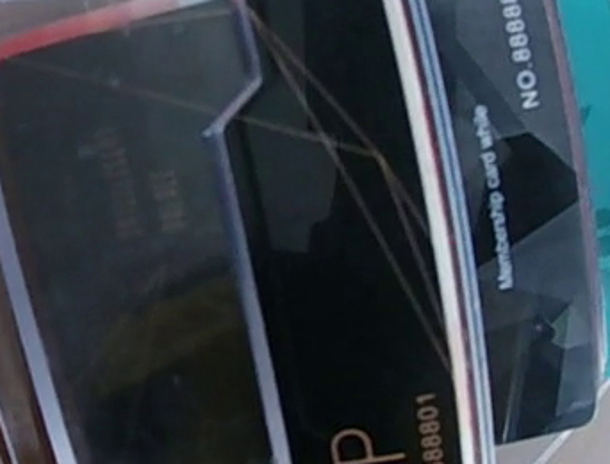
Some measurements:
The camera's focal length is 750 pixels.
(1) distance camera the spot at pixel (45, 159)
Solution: I'd estimate 3.5 inches.
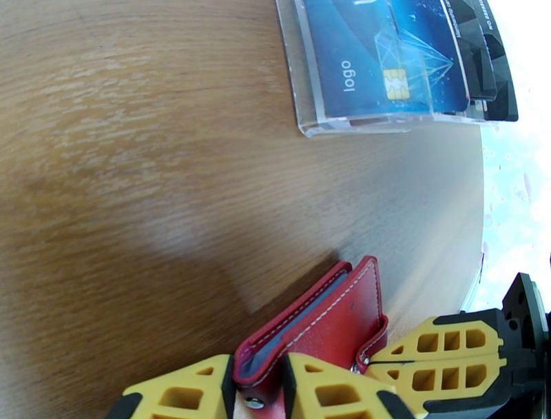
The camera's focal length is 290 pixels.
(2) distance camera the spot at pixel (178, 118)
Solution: I'd estimate 2.9 inches.
